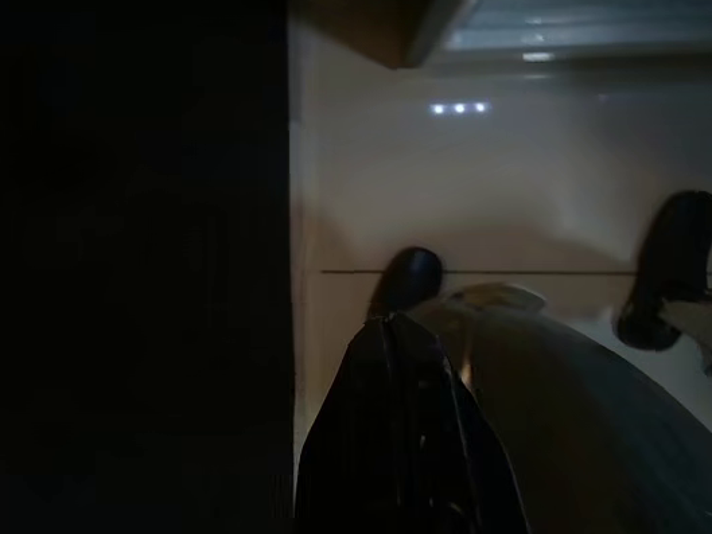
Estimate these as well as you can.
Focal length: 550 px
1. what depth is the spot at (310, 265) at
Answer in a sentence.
The camera sees the spot at (310, 265) at a depth of 65.6 centimeters.
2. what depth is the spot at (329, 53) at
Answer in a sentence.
The camera sees the spot at (329, 53) at a depth of 61.9 centimeters.
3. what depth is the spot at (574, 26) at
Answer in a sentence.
The camera sees the spot at (574, 26) at a depth of 54.1 centimeters.
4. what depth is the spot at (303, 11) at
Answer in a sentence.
The camera sees the spot at (303, 11) at a depth of 61.4 centimeters.
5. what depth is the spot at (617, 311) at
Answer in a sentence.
The camera sees the spot at (617, 311) at a depth of 65.6 centimeters.
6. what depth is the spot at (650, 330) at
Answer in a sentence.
The camera sees the spot at (650, 330) at a depth of 63.7 centimeters.
